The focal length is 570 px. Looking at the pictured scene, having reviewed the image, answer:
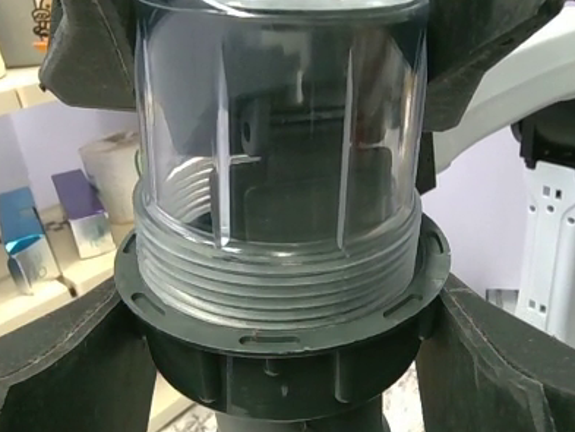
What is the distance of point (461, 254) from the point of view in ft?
2.791

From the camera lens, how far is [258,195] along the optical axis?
0.094m

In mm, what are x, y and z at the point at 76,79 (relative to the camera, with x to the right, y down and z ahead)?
(-41, -27, 113)

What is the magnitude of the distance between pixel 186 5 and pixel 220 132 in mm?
20

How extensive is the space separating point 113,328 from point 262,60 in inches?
2.27

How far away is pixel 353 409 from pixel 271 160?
0.057 m

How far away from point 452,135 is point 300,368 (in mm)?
234

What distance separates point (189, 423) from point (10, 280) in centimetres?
27.2

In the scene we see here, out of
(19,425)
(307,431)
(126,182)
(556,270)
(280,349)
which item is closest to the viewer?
(19,425)

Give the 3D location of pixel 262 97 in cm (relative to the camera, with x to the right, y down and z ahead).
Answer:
(-0.4, -1.8, 8.8)

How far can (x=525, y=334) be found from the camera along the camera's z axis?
92 mm

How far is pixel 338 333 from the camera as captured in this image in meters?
0.099

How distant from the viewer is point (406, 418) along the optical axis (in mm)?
676

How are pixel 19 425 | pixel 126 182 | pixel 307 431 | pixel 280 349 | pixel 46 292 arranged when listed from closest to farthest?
pixel 19 425 → pixel 280 349 → pixel 307 431 → pixel 46 292 → pixel 126 182

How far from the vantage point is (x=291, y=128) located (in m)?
0.090

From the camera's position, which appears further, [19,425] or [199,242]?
[199,242]

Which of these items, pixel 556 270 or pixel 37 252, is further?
pixel 37 252

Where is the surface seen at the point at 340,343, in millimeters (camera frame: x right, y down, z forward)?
(9, 21, 97)

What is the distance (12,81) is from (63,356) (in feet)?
1.714

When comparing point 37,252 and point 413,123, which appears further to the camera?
point 37,252

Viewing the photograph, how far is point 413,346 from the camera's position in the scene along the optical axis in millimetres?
113

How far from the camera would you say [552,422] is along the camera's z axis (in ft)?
0.200

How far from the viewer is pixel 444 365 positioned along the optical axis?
4.28 inches
